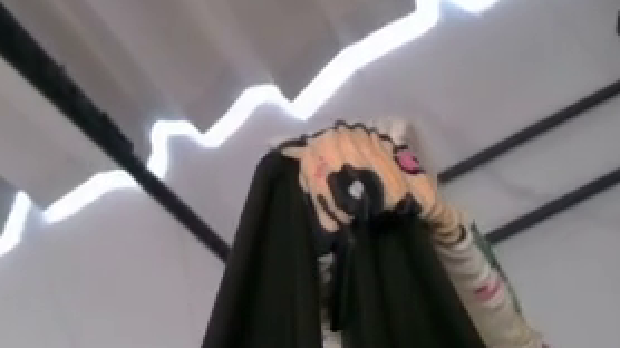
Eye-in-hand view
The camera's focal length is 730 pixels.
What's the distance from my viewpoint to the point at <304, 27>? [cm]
The camera is 141 cm from the point at <304, 27>.
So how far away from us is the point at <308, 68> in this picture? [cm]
Estimated at 146 cm.
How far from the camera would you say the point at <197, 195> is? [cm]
About 143 cm.
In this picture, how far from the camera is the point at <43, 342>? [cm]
136 cm.
